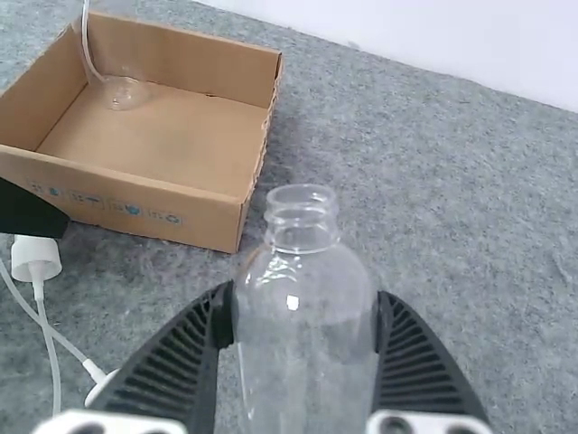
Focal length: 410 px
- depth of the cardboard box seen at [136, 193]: 26.8 centimeters.
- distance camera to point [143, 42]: 38.3 centimeters.
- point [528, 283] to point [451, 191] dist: 10.6 centimeters.
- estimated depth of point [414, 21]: 47.0 centimeters.
